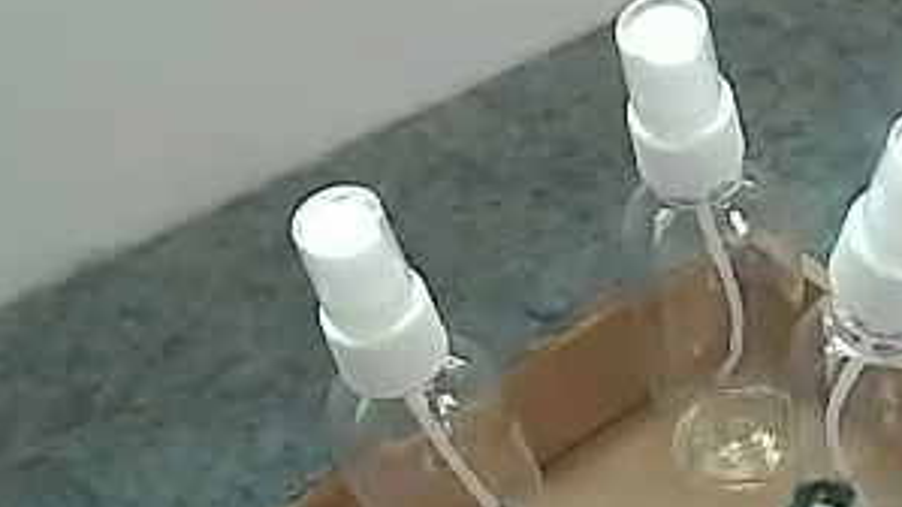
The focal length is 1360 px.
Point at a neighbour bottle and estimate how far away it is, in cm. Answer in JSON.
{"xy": [432, 448], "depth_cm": 28.8}
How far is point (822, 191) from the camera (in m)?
0.433
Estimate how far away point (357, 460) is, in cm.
28.8
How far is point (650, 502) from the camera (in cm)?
36.6
